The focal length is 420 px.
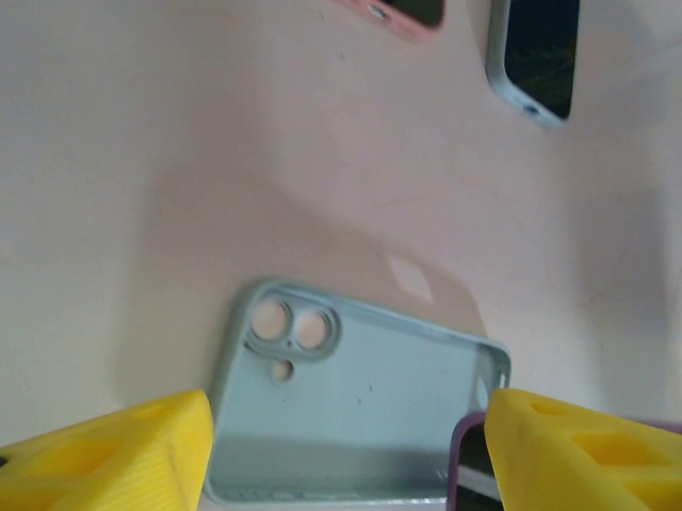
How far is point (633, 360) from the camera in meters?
0.317

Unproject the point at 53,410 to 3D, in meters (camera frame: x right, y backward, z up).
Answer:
(-0.078, -0.113, -0.042)

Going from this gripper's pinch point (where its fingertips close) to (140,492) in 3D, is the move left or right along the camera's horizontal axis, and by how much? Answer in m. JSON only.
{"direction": "left", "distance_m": 0.033}

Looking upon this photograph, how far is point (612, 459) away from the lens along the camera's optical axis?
0.229ft

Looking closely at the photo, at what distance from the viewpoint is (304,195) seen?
160 mm

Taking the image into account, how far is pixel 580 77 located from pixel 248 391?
300mm

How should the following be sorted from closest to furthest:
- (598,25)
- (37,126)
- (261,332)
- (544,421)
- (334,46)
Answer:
(544,421) → (37,126) → (261,332) → (334,46) → (598,25)

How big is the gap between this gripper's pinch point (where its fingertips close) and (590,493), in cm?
5.0

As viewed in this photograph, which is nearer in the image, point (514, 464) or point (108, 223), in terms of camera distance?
point (514, 464)

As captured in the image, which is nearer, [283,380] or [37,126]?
[37,126]

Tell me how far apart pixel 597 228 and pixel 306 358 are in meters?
0.245

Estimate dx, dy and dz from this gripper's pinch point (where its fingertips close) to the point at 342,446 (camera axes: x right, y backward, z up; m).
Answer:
(-0.001, -0.070, -0.040)

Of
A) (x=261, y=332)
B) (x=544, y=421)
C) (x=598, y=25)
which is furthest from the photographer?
(x=598, y=25)

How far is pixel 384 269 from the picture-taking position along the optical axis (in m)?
0.181

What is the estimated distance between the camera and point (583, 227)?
28.2 centimetres

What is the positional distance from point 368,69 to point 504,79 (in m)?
0.089

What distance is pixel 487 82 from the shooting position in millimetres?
229

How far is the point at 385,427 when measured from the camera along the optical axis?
0.578ft

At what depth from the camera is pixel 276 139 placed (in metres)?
0.155

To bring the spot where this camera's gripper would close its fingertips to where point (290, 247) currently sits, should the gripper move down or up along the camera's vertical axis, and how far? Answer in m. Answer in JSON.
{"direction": "up", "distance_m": 0.038}

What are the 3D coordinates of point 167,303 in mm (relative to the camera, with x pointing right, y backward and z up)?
(-54, -131, -15)

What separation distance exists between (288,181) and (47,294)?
84 millimetres

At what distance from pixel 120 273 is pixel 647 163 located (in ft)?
1.325

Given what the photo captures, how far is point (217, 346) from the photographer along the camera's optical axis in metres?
0.138

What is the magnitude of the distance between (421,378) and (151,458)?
141 mm

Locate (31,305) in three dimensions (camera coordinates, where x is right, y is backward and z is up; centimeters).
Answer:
(-8.3, -11.1, -1.3)

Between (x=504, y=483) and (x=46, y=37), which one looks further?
(x=46, y=37)
